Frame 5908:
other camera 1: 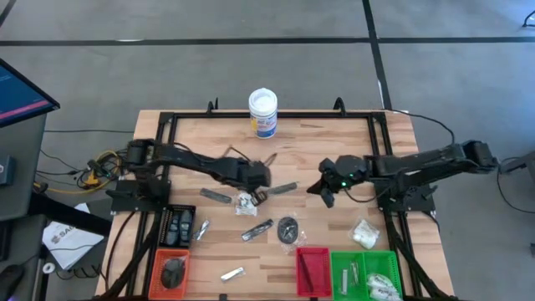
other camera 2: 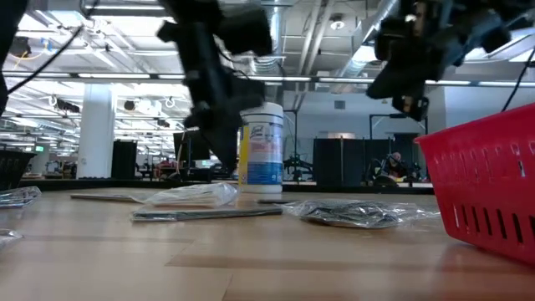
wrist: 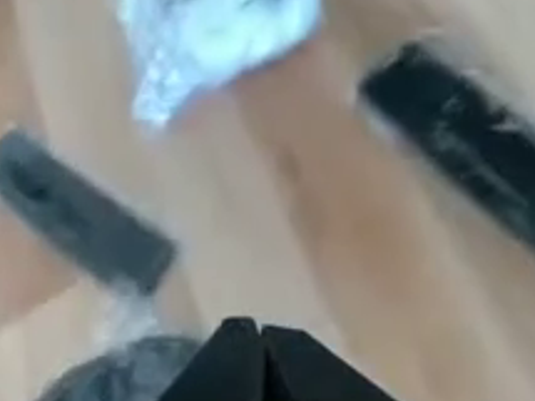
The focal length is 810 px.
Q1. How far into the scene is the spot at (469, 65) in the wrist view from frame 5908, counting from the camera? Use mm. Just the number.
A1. 279

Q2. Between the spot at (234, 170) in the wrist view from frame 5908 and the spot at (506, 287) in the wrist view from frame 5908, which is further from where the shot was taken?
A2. spot at (234, 170) in the wrist view from frame 5908

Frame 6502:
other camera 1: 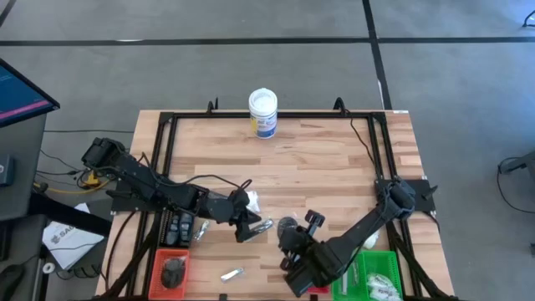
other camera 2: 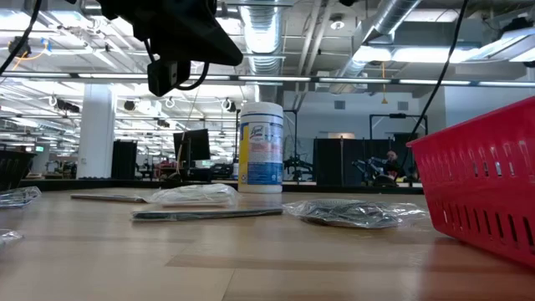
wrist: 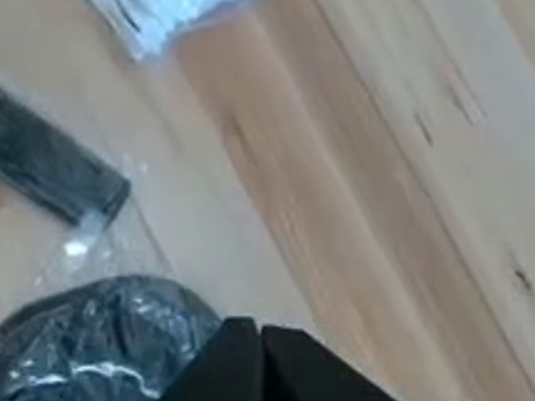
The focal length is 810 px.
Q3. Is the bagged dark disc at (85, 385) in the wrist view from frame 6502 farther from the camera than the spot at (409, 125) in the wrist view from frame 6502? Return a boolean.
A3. false

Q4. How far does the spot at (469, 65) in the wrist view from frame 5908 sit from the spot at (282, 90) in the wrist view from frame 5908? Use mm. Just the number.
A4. 70

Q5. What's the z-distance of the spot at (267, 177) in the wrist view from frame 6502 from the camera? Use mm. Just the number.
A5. 326

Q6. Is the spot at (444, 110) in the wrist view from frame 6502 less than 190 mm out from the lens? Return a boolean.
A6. false

